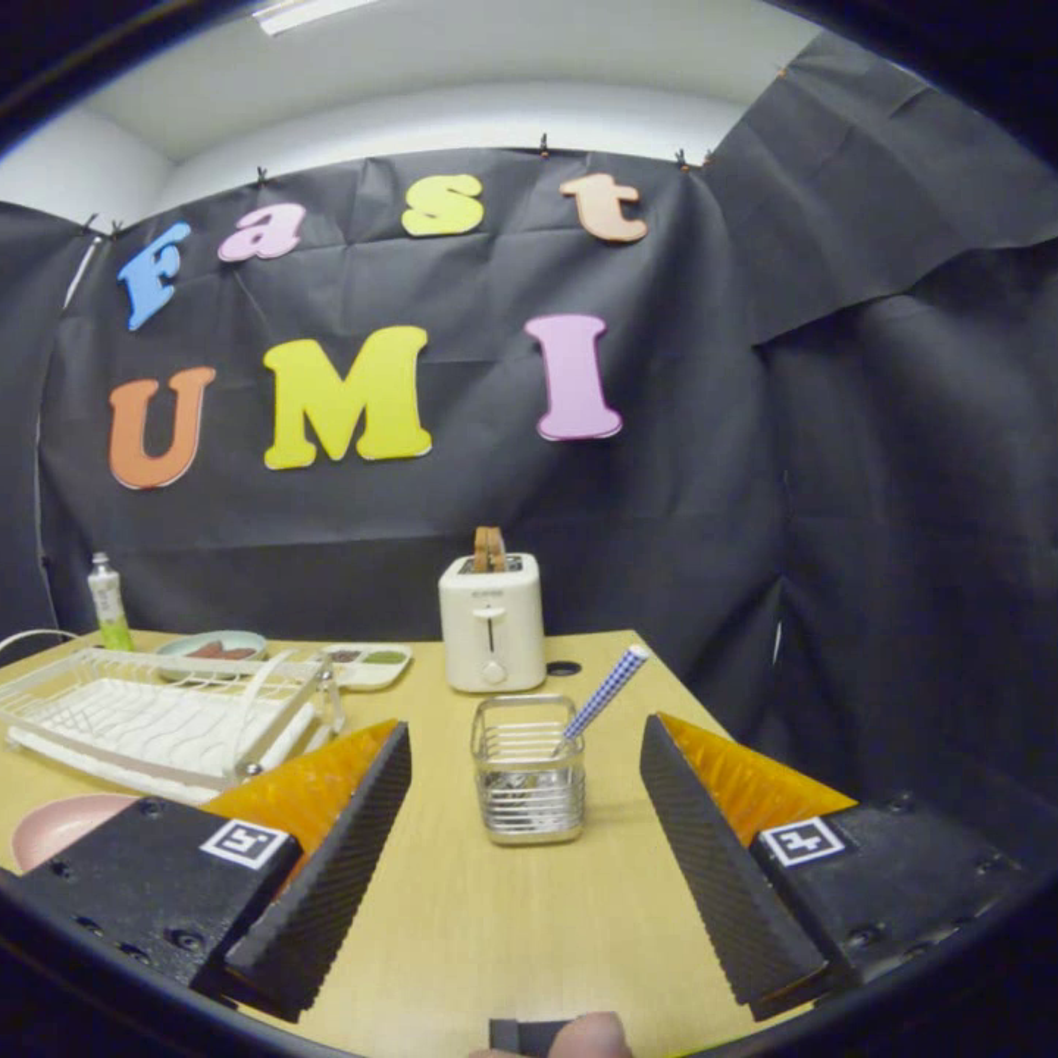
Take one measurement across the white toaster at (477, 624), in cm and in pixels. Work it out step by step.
True size ≈ 11.6 cm
Edge pixels: (442, 627), (540, 619)
Size in the image = sqrt((540 - 442)^2 + (627 - 619)^2) = 98 px
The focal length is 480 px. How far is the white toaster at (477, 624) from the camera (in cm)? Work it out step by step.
Depth = focal length * true size / size in the image = 480 * 11.6 / 98 = 56.8 cm
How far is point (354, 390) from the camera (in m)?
0.851
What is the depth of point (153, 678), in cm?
50.9
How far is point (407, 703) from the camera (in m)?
0.518
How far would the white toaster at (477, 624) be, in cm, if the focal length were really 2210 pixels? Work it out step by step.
Depth = focal length * true size / size in the image = 2210 * 11.6 / 98 = 261.6 cm
